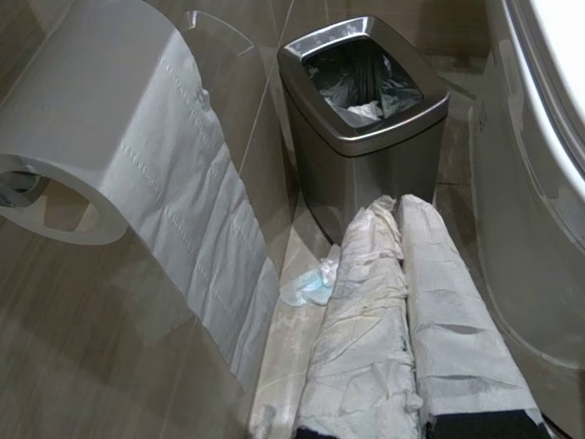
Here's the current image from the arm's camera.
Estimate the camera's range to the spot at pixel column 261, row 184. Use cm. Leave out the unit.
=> 71.5
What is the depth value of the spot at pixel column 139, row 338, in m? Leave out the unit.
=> 0.419
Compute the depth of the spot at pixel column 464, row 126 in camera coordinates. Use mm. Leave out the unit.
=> 966
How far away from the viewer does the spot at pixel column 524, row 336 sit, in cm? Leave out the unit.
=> 69.1
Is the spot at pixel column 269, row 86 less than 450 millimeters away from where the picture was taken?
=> no
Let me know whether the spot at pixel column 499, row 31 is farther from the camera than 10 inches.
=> yes
